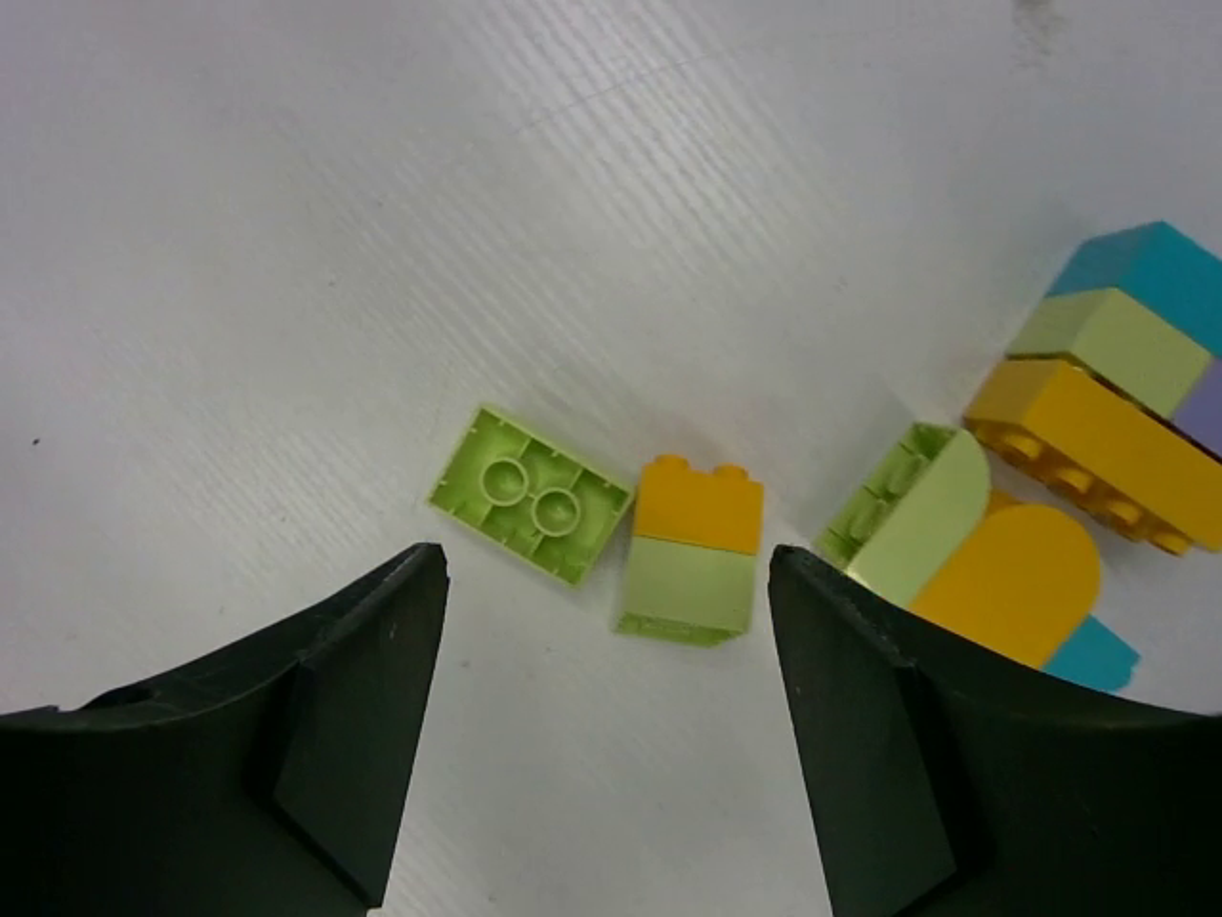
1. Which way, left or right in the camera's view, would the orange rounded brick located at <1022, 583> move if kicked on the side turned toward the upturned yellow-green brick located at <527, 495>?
right
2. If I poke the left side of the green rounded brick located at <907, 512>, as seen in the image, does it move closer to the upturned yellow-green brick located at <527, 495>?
no
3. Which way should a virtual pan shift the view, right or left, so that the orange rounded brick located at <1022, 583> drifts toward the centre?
right
